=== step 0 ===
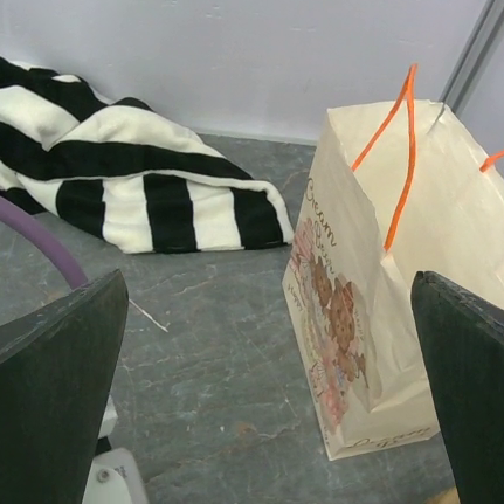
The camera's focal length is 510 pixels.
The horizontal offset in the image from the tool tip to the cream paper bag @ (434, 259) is 14.2 centimeters to the right.
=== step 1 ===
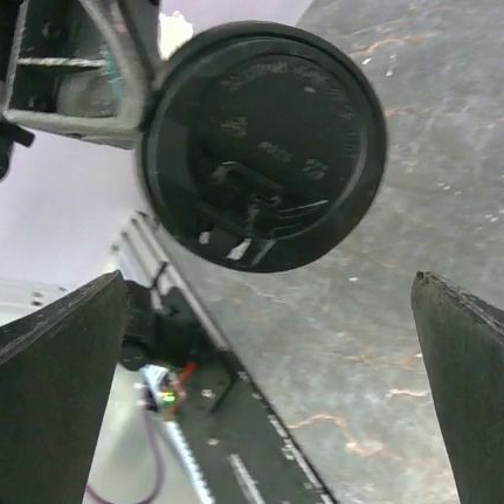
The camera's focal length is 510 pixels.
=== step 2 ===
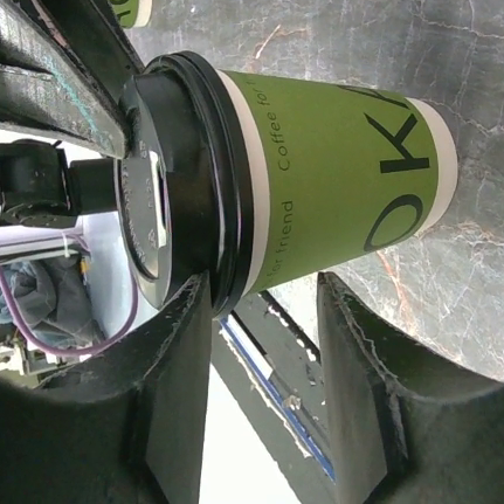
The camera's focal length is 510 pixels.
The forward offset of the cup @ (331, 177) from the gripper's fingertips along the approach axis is 2.9 centimeters.
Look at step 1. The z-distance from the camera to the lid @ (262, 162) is 17.1 centimeters.
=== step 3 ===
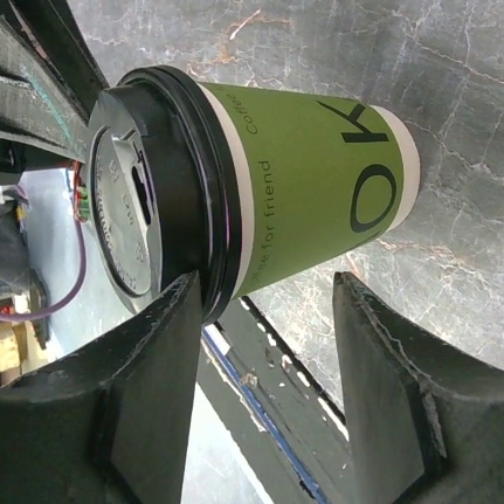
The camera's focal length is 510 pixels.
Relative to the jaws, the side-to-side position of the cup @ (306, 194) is 1.2 centimeters to the right.
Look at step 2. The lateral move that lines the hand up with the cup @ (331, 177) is 2.0 centimeters to the right.
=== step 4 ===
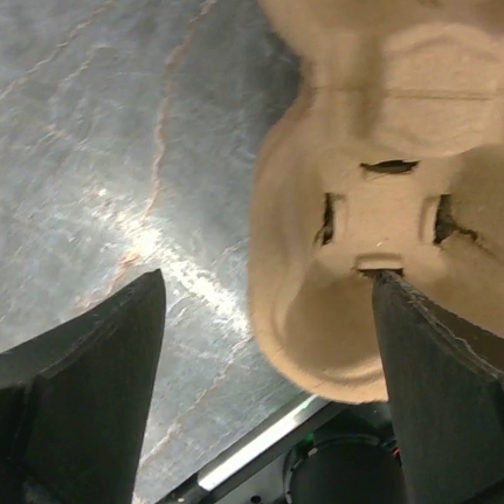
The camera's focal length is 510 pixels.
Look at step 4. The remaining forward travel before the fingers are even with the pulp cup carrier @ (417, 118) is 3.2 centimeters.
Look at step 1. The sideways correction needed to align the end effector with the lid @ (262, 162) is 0.2 centimeters to the left.
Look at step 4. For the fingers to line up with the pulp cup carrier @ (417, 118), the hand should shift 4.2 centimeters to the right.
